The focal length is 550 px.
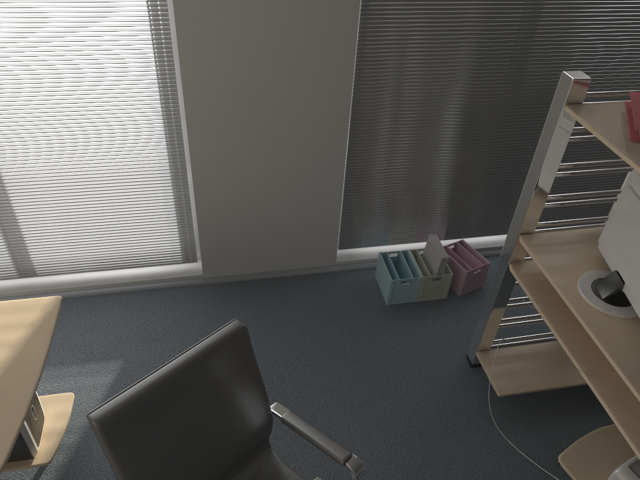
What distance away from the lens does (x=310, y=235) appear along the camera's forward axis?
322 cm

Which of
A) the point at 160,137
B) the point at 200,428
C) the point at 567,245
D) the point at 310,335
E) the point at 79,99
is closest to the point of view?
the point at 200,428

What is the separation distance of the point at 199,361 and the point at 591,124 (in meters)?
1.46

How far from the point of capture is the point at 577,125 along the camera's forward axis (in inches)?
126

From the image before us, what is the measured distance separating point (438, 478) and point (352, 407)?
0.50 m

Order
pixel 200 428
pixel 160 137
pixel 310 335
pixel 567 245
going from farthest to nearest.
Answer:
1. pixel 310 335
2. pixel 160 137
3. pixel 567 245
4. pixel 200 428

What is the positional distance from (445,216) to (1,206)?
246cm

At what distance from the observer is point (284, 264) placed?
3.32 meters

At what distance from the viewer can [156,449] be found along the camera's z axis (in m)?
1.50

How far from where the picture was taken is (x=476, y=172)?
326 cm

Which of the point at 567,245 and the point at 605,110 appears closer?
the point at 605,110

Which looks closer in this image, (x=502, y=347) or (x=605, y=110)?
(x=605, y=110)

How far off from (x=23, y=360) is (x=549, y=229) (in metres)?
2.10

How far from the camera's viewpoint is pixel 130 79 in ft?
8.23

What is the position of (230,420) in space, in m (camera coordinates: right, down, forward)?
(-0.27, 0.54, 1.66)

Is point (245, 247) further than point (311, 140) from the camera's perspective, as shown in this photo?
Yes

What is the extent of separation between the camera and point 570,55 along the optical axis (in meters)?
2.89

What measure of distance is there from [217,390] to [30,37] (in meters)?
1.72

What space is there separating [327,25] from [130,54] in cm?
88

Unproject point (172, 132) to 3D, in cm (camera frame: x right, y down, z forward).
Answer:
(-72, -53, 272)

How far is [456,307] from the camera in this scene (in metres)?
3.21

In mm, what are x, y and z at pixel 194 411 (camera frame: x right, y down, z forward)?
(-354, 485, 1568)

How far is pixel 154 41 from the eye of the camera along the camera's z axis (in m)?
2.44
